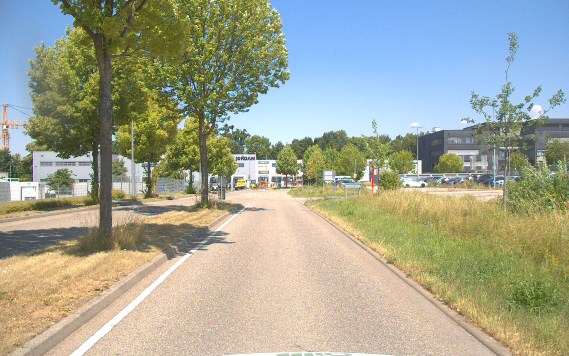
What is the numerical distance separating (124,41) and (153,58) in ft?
4.03

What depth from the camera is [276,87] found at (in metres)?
22.8

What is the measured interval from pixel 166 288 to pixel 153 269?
3.34 ft

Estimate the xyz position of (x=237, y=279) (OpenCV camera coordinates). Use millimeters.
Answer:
(-786, 1501, 7241)

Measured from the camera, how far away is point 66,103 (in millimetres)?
22559

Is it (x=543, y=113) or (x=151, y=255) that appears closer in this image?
(x=151, y=255)

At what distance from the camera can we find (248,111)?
2171cm

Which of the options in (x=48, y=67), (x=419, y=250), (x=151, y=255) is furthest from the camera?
(x=48, y=67)

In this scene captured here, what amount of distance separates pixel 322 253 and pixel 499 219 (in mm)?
4246

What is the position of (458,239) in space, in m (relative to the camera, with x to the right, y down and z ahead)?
(3.76, 1.36, 10.65)

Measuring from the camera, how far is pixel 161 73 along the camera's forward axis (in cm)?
1752

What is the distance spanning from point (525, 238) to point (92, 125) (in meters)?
20.7

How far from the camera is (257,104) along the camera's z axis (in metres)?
23.7

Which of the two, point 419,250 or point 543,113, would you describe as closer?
point 419,250

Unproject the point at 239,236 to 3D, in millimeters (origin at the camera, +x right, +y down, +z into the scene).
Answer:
(-1335, 1572, 12854)

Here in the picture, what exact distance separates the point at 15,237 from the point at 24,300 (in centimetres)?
773

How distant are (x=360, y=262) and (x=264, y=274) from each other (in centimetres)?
210

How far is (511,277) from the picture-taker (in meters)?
6.14

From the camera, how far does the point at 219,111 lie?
2436 cm

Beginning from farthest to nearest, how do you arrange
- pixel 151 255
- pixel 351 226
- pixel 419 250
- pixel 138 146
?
pixel 138 146, pixel 351 226, pixel 419 250, pixel 151 255

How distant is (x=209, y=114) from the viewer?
69.5 ft

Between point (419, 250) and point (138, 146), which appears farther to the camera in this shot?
point (138, 146)

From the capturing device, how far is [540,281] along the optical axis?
18.1ft
